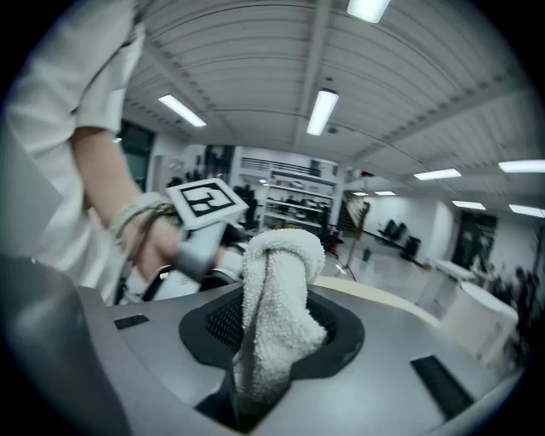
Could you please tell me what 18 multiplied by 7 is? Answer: 18 multiplied by 7 is 126.
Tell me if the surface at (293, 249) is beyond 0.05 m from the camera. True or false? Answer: True.
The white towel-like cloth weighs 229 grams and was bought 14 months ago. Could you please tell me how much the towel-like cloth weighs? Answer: The cloth weighs 229 grams.
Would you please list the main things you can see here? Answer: A cloth, a gripper, a person's arm, a square marker, shelves, and ceiling lights.
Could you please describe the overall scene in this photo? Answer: A wide, fisheye view shows an indoor room with a pale ceiling, bright rectangular lights and shelves in the background. In the foreground, a light-coloured towel-like cloth is bunched up at a dark gripper. On the left, a person in a white top is holding a device with a black-and-white square marker on it.
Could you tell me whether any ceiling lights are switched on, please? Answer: Yes, several are on.
